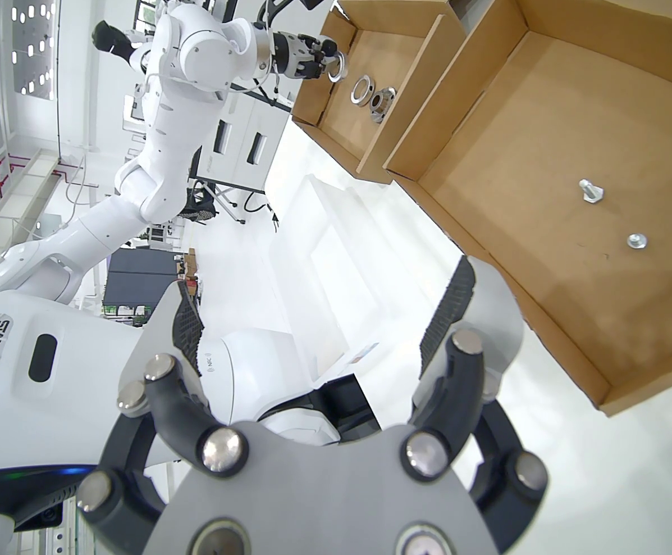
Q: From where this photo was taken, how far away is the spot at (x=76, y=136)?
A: 474.2 cm.
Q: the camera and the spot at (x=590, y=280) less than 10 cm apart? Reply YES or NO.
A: NO.
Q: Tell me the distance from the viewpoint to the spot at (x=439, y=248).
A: 35.6 cm.
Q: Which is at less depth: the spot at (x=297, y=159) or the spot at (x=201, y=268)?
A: The spot at (x=297, y=159).
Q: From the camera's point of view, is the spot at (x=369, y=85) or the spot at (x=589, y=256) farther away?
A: The spot at (x=369, y=85).
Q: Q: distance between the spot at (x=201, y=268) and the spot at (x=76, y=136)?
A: 409.9 cm.
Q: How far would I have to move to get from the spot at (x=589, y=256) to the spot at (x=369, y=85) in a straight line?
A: 43.3 cm.
